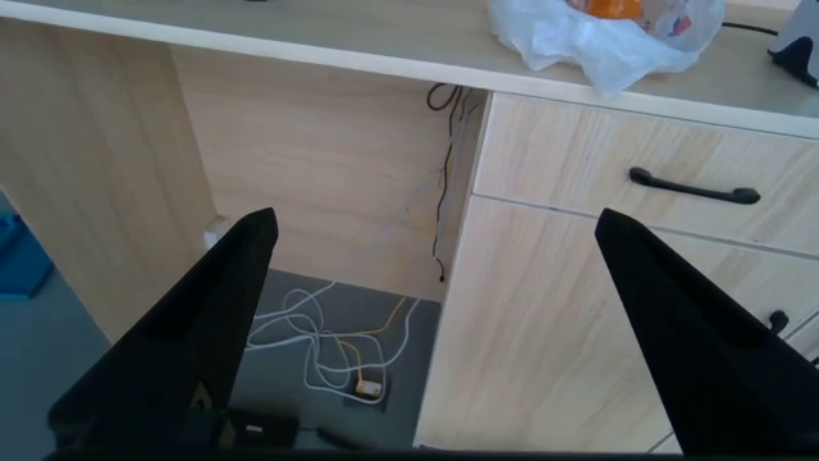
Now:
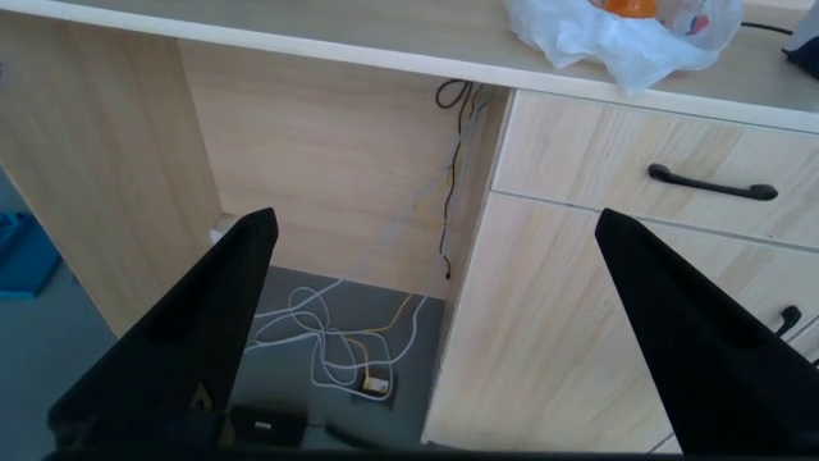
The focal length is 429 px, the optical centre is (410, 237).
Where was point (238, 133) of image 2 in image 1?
[231, 136]
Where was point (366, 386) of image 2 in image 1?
[359, 389]
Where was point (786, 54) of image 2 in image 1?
[771, 55]
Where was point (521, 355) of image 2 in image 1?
[509, 359]
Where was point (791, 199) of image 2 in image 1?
[774, 202]
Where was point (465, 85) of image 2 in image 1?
[455, 87]
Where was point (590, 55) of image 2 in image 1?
[566, 57]
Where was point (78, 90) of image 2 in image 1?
[66, 93]
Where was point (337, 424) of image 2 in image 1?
[329, 428]
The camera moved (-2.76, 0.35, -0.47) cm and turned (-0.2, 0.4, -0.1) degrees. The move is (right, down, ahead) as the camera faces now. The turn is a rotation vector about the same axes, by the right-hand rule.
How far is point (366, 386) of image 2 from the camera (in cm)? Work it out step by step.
Match in image 1: (359, 389)
Lens distortion: small
With the camera's turn undone = (359, 389) rotated by (0.2, -0.4, 0.1) degrees = (356, 387)
Shift in x = 356 - 366 = -10 px
Pixels from centre = 356 - 410 = -54 px
Depth = (focal length * move right - pixels from centre * move ahead) / shift = (429 * (-2.76) - (-54) * (-0.47)) / (-10) = (-1184.04 - 25.38) / (-10) = -1209.42 / (-10) = 120.9 cm
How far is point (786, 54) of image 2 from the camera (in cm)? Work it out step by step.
Match in image 1: (771, 55)
Lens distortion: small
With the camera's turn undone = (771, 55) rotated by (0.2, -0.4, 0.1) degrees = (767, 55)
Shift in x = 767 - 786 = -19 px
Pixels from centre = 767 - 410 = 357 px
Depth = (focal length * move right - pixels from centre * move ahead) / shift = (429 * (-2.76) - 357 * (-0.47)) / (-19) = (-1184.04 - (-167.79)) / (-19) = -1016.25 / (-19) = 53.5 cm
